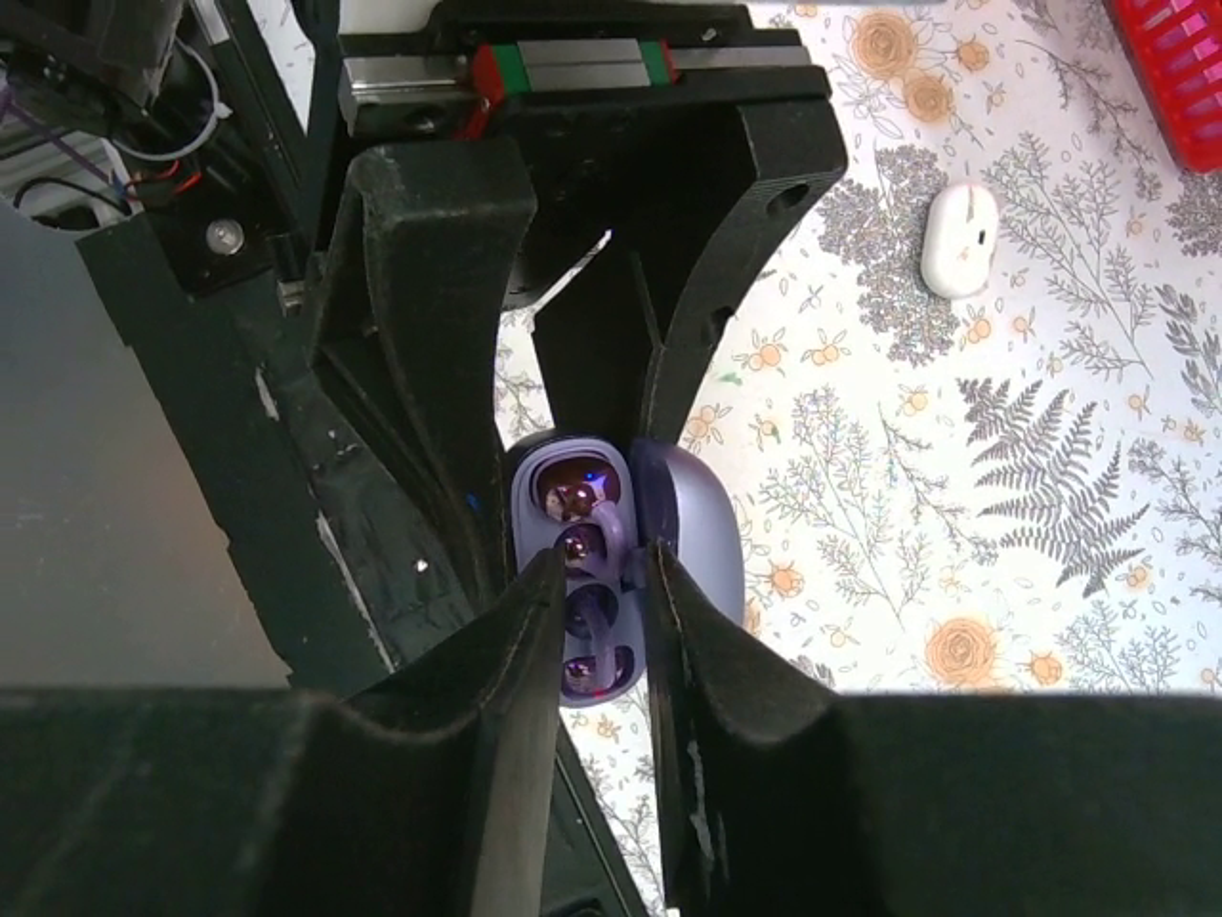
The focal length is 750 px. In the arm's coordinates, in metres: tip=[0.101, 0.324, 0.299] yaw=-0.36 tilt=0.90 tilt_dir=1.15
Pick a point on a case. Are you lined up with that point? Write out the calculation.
Case: pixel (692, 535)
Where the gripper would land if lowered vertically: (601, 556)
Gap right in the picture ≈ 0.016 m
Gap up in the picture ≈ 0.005 m
Picture right, in the arm's axes = (cos(yaw), sin(yaw)) = (cos(-0.36), sin(-0.36)) = (0.936, -0.352)
Picture up, in the arm's axes = (-sin(yaw), cos(yaw)) = (0.352, 0.936)
Move = gap right * picture right + gap up * picture up = 0.016 * (0.936, -0.352) + 0.005 * (0.352, 0.936) = (0.017, -0.001) m
Goal = tip + move = (0.101, 0.324) + (0.017, -0.001) = (0.118, 0.323) m
Length of the move = sqrt(0.017^2 + (-0.001)^2) = 0.017 m
Lined up (within 0.02 m)? 0.017 < 0.02, so yes
